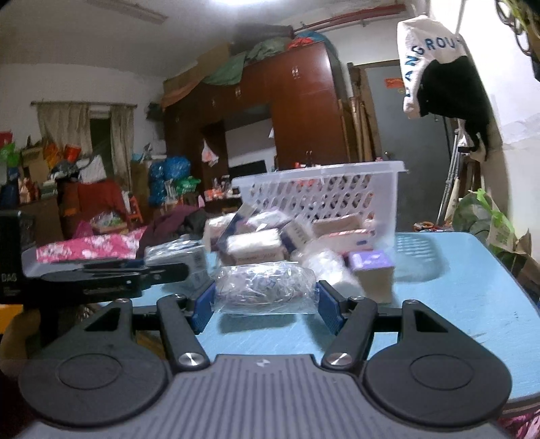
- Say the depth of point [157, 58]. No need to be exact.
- Somewhere near 310 cm.
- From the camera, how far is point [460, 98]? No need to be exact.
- Close to 83 cm.
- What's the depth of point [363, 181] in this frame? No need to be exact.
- Close to 30 cm.
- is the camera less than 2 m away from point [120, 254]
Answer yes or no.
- Yes
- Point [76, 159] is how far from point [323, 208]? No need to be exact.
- approx 340 cm
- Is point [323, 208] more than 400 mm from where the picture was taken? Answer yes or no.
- No
